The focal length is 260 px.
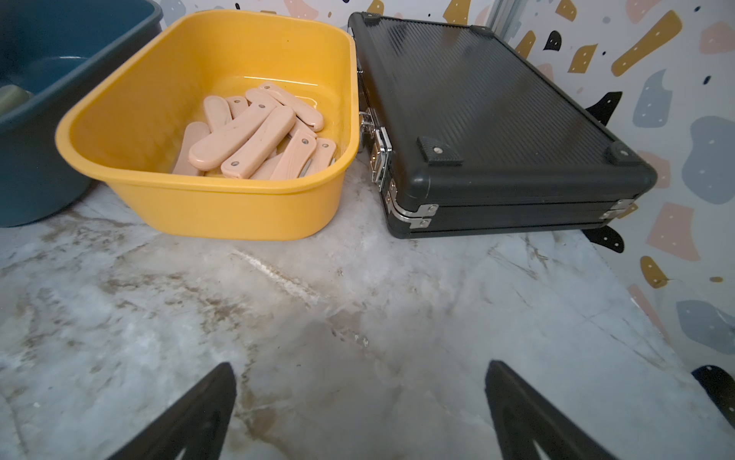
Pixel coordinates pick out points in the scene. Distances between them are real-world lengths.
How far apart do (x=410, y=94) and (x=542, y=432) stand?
21.4 centimetres

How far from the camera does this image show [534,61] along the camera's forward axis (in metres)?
0.346

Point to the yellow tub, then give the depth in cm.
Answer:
[222,211], 14.6 cm

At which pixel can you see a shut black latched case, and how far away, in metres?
(497, 100), 0.232 metres

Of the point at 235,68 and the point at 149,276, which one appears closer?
the point at 149,276

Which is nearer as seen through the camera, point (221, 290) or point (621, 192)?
point (221, 290)

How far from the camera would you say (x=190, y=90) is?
9.64 inches

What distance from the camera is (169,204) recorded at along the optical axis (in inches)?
5.52

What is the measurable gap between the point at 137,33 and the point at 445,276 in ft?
1.003

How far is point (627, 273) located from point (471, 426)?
9.36 inches

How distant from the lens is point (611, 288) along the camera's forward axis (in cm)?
20.5

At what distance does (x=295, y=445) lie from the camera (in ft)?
0.408

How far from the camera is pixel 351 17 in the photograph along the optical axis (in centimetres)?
31.1

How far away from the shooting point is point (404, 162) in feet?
0.546

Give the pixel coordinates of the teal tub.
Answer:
(35,179)

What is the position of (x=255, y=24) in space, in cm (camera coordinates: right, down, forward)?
(-10.9, -19.5, 26.5)

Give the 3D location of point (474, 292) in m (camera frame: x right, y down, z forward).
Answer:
(0.081, 0.043, 0.185)

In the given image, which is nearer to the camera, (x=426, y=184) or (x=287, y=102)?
(x=426, y=184)

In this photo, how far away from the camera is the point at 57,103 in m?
0.154

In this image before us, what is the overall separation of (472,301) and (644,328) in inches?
5.08
